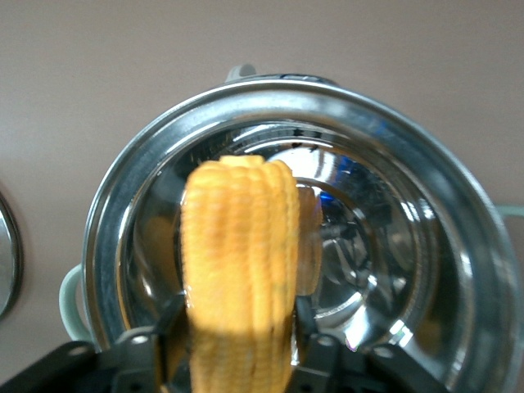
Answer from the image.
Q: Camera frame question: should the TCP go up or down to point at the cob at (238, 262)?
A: up
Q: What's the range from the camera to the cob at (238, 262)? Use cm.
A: 14.0
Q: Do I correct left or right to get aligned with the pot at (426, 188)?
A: right
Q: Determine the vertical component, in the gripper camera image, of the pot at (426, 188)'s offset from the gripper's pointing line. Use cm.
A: up by 6.4
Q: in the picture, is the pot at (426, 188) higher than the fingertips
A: yes
